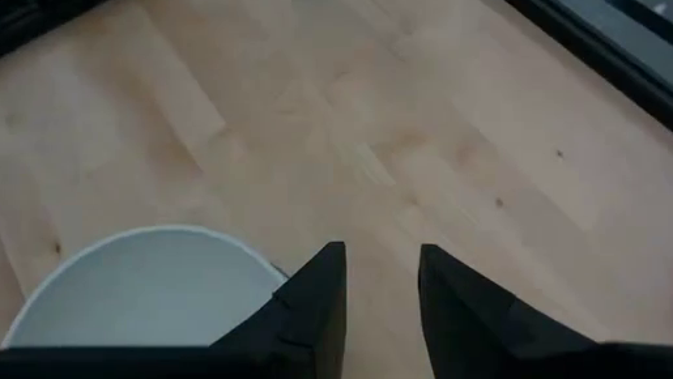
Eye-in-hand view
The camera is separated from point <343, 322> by 9.5cm.
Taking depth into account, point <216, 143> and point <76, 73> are 18.1cm apart.
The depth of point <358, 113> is 39.2cm.
